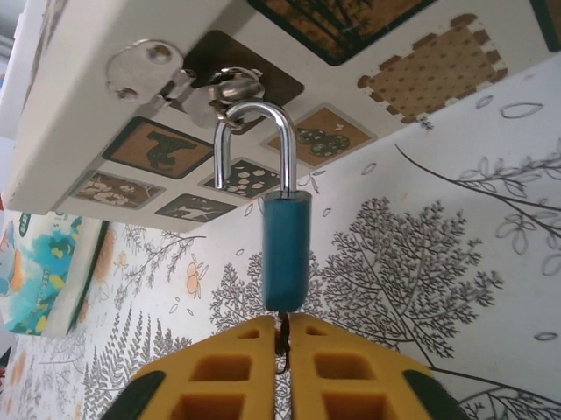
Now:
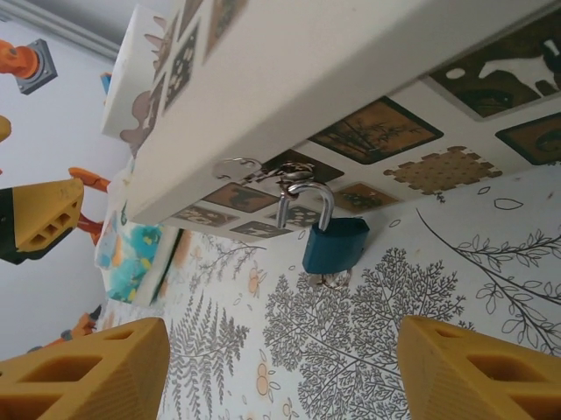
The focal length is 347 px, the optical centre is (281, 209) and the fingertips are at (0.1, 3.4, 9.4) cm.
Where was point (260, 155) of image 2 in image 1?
[178, 33]
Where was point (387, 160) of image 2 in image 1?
[366, 54]
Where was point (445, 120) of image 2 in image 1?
out of view
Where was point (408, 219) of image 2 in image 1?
[385, 159]
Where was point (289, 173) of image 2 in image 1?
[227, 88]
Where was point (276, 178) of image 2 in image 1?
[209, 94]
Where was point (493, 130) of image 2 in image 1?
out of view
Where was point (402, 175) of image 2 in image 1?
[381, 86]
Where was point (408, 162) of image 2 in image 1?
[393, 56]
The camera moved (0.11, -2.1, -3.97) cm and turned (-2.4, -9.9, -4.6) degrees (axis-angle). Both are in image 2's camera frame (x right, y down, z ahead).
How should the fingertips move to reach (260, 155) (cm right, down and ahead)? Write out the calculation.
Same point in image 1: (178, 33)
Lens distortion: small
Corrected for the turn = (178, 33) rotated by (2.4, 9.9, 4.6) degrees = (254, 15)
Disparity in y = 15 - 155 = -140 px
Pixels from centre = 15 - 209 = -194 px
Depth = (focal length * move down - pixels from centre * move ahead) / disparity = (347 * (-2.1) - (-194) * (-3.97)) / (-140) = (-728.7 - 770.18) / (-140) = -1498.88 / (-140) = 10.7 cm
Right of the camera = (x - centre x) * depth / focal length = (260 - 281) * 10.7 / 347 = -0.6 cm
Down from the camera = (y - centre y) * depth / focal length = (155 - 209) * 10.7 / 347 = -1.7 cm
Offset = (right, down, depth) - fingertips = (-0.6, -1.7, 10.7) - (0.1, 3.4, 9.4) = (-0.7, -5.1, 1.3) cm
Between the fingers? no
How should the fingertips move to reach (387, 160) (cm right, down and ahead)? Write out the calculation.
Same point in image 1: (366, 54)
Lens distortion: small
Corrected for the turn = (366, 54) rotated by (2.4, 9.9, 4.6) degrees = (450, 36)
Disparity in y = 36 - 160 = -124 px
Pixels from centre = 36 - 209 = -173 px
Depth = (focal length * move down - pixels from centre * move ahead) / disparity = (347 * (-2.1) - (-173) * (-3.97)) / (-124) = (-728.7 - 686.81) / (-124) = -1415.51 / (-124) = 11.4 cm
Right of the camera = (x - centre x) * depth / focal length = (387 - 281) * 11.4 / 347 = 3.5 cm
Down from the camera = (y - centre y) * depth / focal length = (160 - 209) * 11.4 / 347 = -1.6 cm
Offset = (right, down, depth) - fingertips = (3.5, -1.6, 11.4) - (0.1, 3.4, 9.4) = (3.4, -5.0, 2.0) cm
Between the fingers? no
